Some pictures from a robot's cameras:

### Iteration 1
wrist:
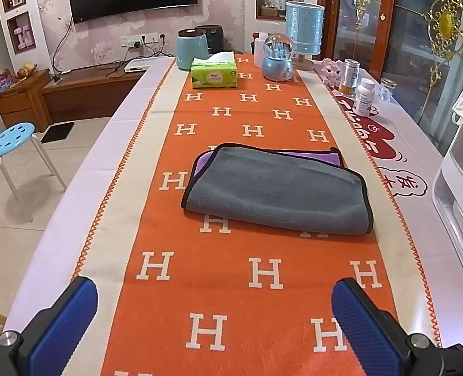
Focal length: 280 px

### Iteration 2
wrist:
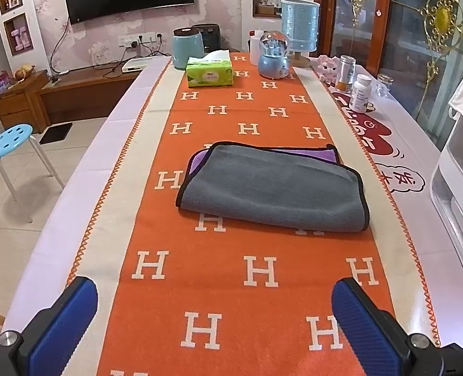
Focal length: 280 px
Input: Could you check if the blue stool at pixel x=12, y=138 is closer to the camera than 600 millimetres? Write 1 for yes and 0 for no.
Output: 0
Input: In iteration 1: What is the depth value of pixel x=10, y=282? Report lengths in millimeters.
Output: 1058 millimetres.
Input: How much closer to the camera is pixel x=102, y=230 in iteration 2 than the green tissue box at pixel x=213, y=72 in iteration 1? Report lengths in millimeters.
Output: 354 millimetres.
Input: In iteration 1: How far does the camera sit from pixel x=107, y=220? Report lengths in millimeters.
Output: 421 millimetres.
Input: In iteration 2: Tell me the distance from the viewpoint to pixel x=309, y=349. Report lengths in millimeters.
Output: 281 millimetres.
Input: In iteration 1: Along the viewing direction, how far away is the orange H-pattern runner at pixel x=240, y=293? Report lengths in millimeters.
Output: 339 millimetres.
